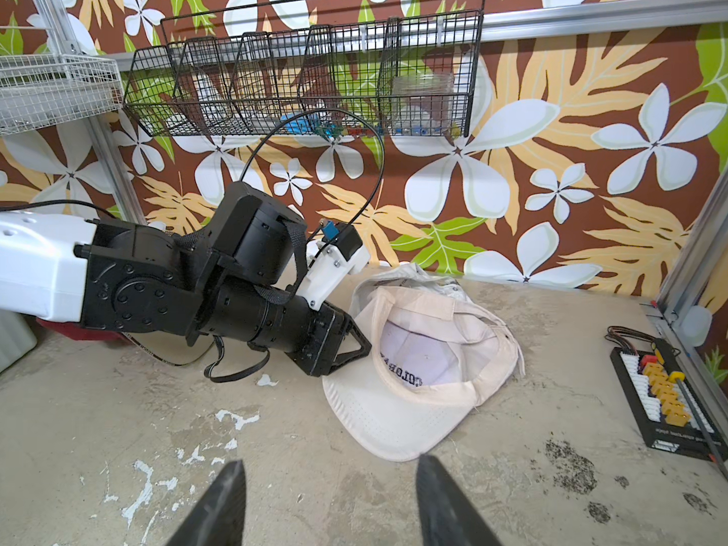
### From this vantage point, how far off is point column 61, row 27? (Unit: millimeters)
667 mm

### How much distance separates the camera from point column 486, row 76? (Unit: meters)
0.560 m

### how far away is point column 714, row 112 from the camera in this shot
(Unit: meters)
0.525 m

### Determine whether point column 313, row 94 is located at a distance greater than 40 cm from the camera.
yes

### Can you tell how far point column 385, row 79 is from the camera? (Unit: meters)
0.530 m

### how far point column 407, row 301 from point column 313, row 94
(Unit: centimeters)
39.7 cm

